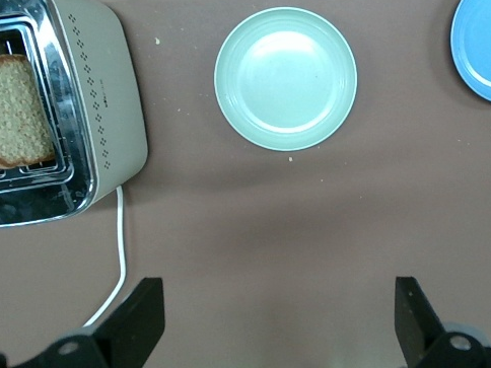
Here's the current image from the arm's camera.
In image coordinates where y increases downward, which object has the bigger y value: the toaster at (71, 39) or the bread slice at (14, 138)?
the bread slice
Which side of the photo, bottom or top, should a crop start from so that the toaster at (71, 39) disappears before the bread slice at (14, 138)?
top
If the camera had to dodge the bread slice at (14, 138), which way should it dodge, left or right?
right
